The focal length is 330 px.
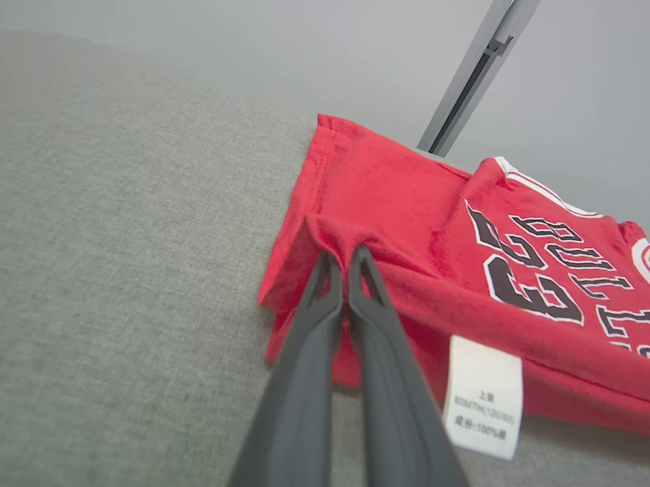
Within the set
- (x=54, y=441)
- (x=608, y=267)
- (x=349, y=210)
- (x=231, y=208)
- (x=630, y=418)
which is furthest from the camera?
(x=608, y=267)

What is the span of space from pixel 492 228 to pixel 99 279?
258 millimetres

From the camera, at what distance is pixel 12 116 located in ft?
0.69

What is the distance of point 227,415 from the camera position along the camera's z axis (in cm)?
12.5

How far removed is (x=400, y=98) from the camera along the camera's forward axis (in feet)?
2.05

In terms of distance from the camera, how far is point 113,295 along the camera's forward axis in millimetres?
144

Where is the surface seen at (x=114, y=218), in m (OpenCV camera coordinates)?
(-0.105, -0.013, 0.172)

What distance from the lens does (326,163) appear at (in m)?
0.26

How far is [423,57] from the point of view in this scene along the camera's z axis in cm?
57.5

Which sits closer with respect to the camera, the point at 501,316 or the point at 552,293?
the point at 501,316

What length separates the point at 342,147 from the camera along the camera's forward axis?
11.44 inches

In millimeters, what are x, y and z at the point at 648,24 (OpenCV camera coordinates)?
(563, -383, 491)

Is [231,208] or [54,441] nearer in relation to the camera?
[54,441]

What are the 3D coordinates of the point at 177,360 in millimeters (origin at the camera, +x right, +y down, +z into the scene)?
(-57, 45, 133)

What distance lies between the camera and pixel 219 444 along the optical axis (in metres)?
0.12

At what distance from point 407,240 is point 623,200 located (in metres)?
0.81

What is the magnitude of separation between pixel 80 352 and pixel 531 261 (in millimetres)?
277

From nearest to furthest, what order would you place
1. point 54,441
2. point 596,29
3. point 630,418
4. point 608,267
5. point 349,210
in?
point 54,441 < point 630,418 < point 349,210 < point 608,267 < point 596,29

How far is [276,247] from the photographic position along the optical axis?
0.601 feet

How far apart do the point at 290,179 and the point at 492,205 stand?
18.7 centimetres

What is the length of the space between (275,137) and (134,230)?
15.0cm

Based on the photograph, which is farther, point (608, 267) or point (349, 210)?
point (608, 267)

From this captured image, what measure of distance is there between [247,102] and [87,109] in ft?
0.45
